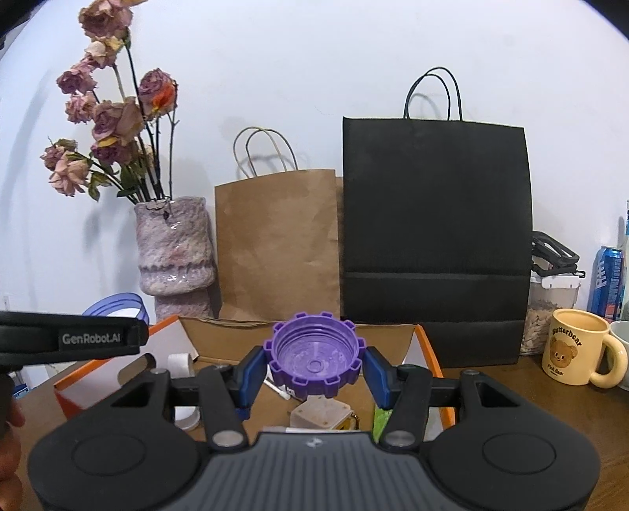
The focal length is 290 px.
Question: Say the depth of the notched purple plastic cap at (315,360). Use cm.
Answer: The camera is 14.8 centimetres from the notched purple plastic cap at (315,360).

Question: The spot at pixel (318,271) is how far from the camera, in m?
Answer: Around 0.411 metres.

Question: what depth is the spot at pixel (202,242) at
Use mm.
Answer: 440 millimetres, roughly.

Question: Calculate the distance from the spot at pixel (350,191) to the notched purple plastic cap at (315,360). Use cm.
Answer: I'd say 25.3 centimetres.

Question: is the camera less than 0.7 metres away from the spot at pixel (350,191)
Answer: yes

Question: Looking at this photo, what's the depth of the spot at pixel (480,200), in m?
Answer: It's about 0.312 metres away.

